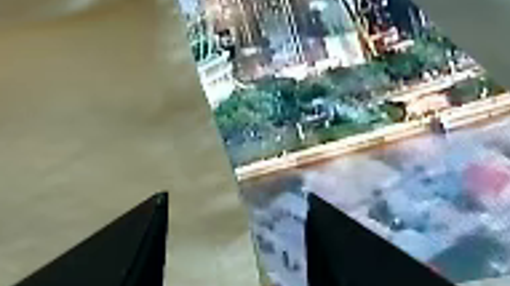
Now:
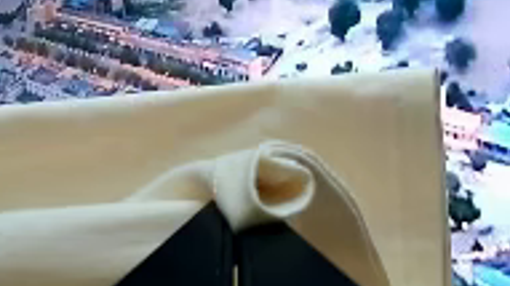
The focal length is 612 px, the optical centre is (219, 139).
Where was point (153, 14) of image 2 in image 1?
out of view
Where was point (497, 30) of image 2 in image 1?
out of view
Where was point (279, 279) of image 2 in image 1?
on the gripper
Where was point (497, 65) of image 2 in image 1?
out of view
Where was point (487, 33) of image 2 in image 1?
out of view
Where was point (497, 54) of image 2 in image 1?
out of view
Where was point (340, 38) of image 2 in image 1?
out of view
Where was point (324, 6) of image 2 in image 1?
out of view
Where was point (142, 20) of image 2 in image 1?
out of view
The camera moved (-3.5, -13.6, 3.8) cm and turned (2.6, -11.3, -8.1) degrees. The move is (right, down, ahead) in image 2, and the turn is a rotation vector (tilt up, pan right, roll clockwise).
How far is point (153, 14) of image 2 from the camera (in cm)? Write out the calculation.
In image 1: out of view, so can't triangulate
Estimated depth: about 32.7 cm
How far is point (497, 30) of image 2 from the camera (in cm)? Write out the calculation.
In image 1: out of view, so can't triangulate
Estimated depth: about 25.8 cm
